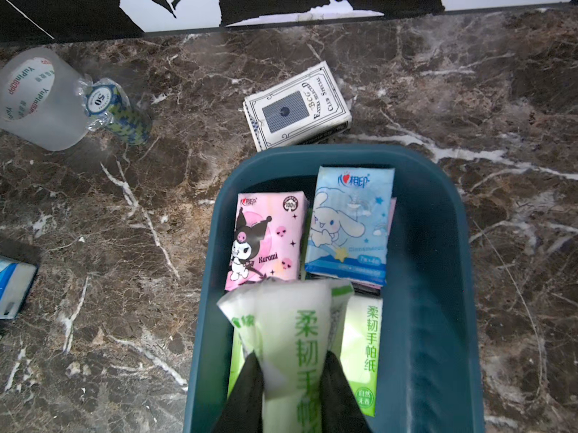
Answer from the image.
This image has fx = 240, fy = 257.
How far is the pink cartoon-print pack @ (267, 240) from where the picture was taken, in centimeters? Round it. 17 centimeters
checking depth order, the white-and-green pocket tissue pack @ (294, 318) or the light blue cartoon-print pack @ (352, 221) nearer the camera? the white-and-green pocket tissue pack
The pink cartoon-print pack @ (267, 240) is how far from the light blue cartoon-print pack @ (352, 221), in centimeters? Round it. 6 centimeters
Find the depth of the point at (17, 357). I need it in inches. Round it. 10 inches
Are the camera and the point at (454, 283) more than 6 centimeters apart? yes
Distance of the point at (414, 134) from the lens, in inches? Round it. 9 inches
